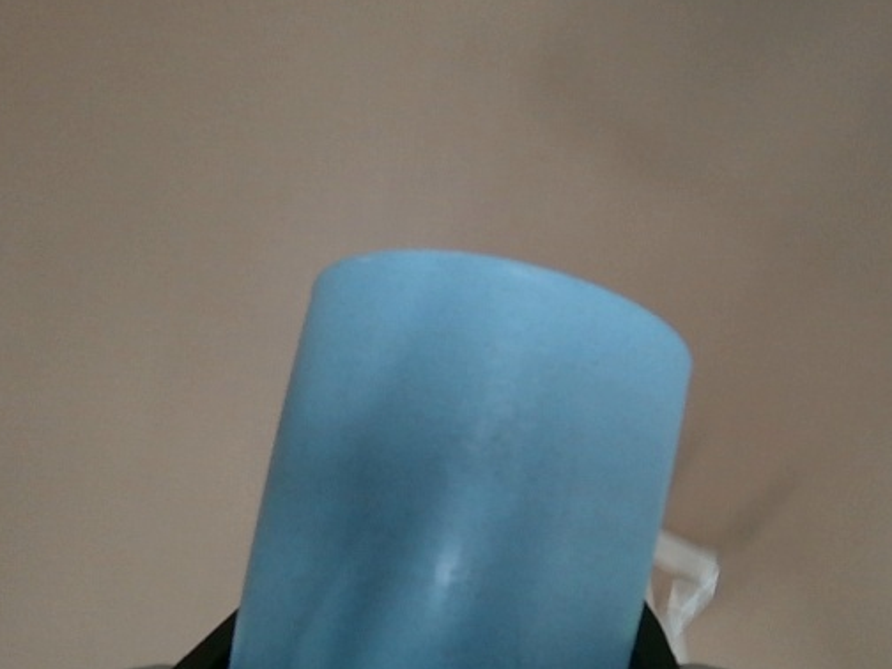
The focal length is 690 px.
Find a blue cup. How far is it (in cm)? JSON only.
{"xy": [464, 505], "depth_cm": 10.1}
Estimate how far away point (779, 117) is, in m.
0.368
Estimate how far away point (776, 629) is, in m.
0.532
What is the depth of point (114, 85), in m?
0.395
